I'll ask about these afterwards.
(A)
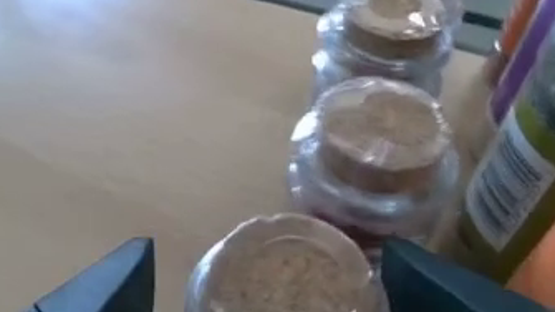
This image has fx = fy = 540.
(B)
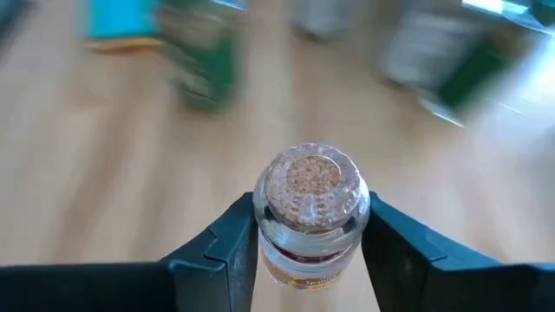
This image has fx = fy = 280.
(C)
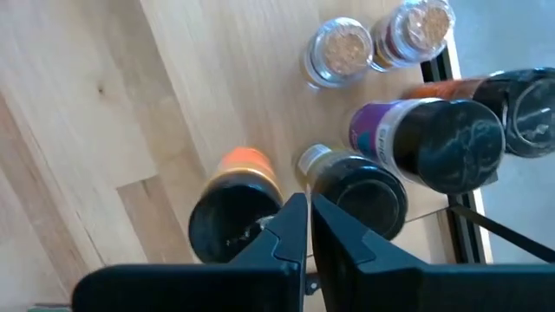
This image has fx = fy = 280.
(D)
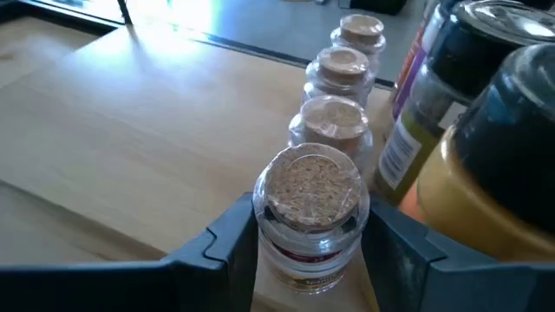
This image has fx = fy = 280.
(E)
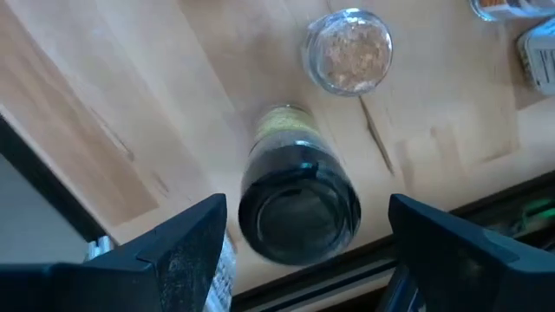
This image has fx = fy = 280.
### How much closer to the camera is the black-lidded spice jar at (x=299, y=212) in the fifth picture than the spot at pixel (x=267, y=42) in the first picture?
14.1 centimetres

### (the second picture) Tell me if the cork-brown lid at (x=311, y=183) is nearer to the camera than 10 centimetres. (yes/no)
yes

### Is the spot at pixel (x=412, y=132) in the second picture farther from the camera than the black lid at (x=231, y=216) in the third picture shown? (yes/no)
yes

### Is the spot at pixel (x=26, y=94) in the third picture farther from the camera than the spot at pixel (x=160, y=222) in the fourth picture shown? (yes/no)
yes

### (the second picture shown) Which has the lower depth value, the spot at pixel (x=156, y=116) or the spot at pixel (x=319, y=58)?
the spot at pixel (x=156, y=116)

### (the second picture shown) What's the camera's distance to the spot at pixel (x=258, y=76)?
25.4 centimetres

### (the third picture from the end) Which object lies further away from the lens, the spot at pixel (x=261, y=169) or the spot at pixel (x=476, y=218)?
the spot at pixel (x=476, y=218)

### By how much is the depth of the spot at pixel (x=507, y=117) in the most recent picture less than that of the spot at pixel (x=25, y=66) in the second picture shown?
3.2 centimetres

